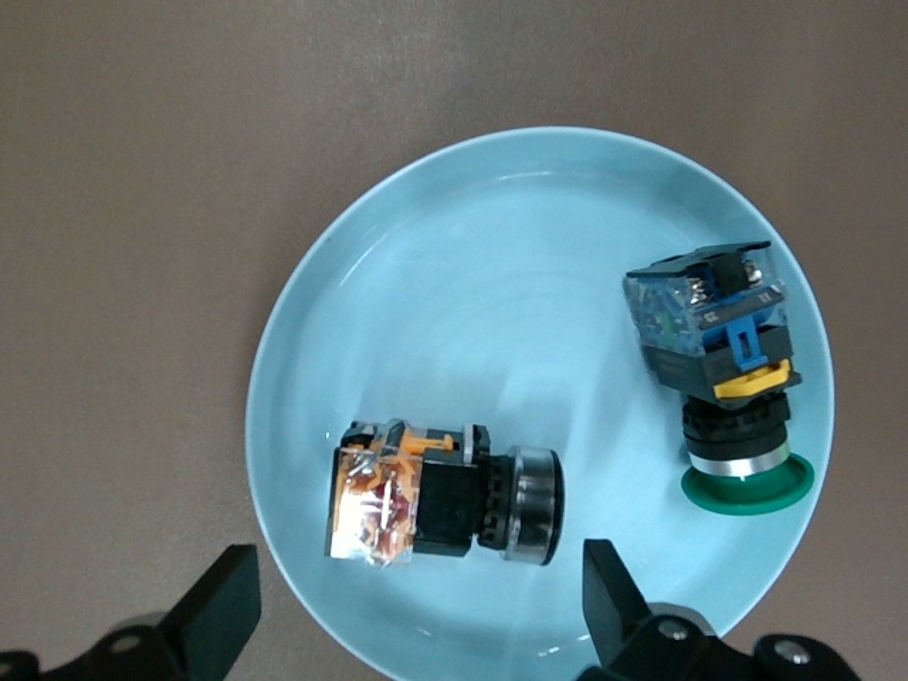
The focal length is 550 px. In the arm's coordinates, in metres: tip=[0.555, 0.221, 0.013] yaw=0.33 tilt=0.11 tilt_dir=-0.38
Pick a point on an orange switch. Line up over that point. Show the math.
Orange switch: at (424, 497)
Going straight down, the gripper lands at: (423, 554)
Error right in the picture ≈ 0.001 m
Error up in the picture ≈ 0.021 m
Picture right, in the arm's axes = (cos(yaw), sin(yaw)) = (cos(0.33), sin(0.33)) = (0.946, 0.324)
Picture up, in the arm's axes = (-sin(yaw), cos(yaw)) = (-0.324, 0.946)
Move = error right · picture right + error up · picture up = 0.001 · (0.946, 0.324) + 0.021 · (-0.324, 0.946) = (-0.006, 0.020) m
New position = tip + move = (0.555, 0.221) + (-0.006, 0.020) = (0.549, 0.241) m
Length of the move = √((-0.006)² + 0.020²) = 0.021 m
Lined up to begin with (within 0.02 m)? 0.021 ≥ 0.02, so no
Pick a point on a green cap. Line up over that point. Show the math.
Green cap: at (752, 491)
Going straight down, the gripper lands at: (423, 554)
Error right in the picture ≈ 0.099 m
Error up in the picture ≈ 0.016 m
Picture right, in the arm's axes = (cos(yaw), sin(yaw)) = (cos(0.33), sin(0.33)) = (0.946, 0.324)
Picture up, in the arm's axes = (-sin(yaw), cos(yaw)) = (-0.324, 0.946)
Move = error right · picture right + error up · picture up = 0.099 · (0.946, 0.324) + 0.016 · (-0.324, 0.946) = (0.088, 0.047) m
New position = tip + move = (0.555, 0.221) + (0.088, 0.047) = (0.643, 0.268) m
Length of the move = √(0.088² + 0.047²) = 0.100 m
Lined up to begin with (within 0.02 m)? 0.100 ≥ 0.02, so no
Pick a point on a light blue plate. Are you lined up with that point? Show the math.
Light blue plate: at (467, 240)
Going straight down, the gripper lands at: (423, 554)
Error right in the picture ≈ 0.017 m
Error up in the picture ≈ 0.093 m
Picture right, in the arm's axes = (cos(yaw), sin(yaw)) = (cos(0.33), sin(0.33)) = (0.946, 0.324)
Picture up, in the arm's axes = (-sin(yaw), cos(yaw)) = (-0.324, 0.946)
Move = error right · picture right + error up · picture up = 0.017 · (0.946, 0.324) + 0.093 · (-0.324, 0.946) = (-0.014, 0.093) m
New position = tip + move = (0.555, 0.221) + (-0.014, 0.093) = (0.541, 0.314) m
Length of the move = √((-0.014)² + 0.093²) = 0.094 m
Lined up (within 0.02 m)? 0.094 ≥ 0.02, so no
